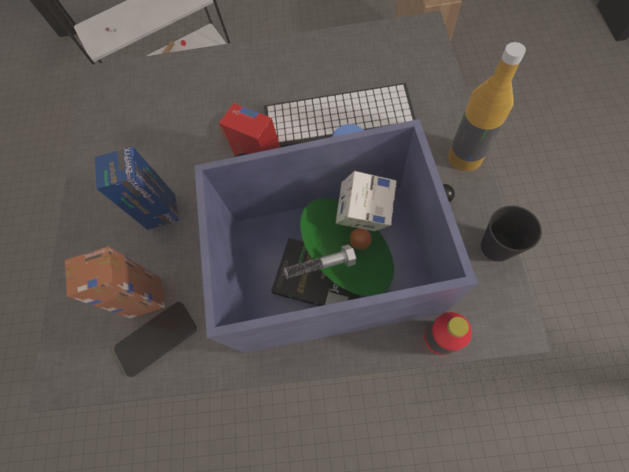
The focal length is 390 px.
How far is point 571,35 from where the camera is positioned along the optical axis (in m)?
2.071

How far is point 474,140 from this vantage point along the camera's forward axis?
2.560 feet

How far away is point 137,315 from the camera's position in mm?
819

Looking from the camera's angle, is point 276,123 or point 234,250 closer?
point 234,250

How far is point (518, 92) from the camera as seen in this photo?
1.967m

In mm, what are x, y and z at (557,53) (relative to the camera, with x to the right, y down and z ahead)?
(1260, -942, 2035)

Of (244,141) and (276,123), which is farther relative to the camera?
(276,123)

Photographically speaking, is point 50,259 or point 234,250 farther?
point 50,259

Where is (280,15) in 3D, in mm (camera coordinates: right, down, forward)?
(-202, -1305, 2326)

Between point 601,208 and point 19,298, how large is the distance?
2621 mm

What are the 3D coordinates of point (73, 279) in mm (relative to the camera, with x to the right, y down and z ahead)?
(-397, 72, 648)

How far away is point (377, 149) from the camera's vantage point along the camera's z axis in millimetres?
723

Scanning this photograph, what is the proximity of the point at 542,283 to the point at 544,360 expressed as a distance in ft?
1.003

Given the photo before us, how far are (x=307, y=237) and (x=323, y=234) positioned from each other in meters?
0.057

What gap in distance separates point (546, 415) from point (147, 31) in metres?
2.369

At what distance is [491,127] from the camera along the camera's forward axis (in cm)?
73.8

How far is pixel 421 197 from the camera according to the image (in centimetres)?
72.5

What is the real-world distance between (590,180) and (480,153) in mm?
1293

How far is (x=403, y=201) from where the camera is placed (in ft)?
2.834

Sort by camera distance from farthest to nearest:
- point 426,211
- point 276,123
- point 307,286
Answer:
point 276,123 > point 307,286 > point 426,211

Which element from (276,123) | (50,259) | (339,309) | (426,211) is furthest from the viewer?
(50,259)

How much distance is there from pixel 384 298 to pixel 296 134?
0.520 meters

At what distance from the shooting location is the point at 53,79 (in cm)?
229.4
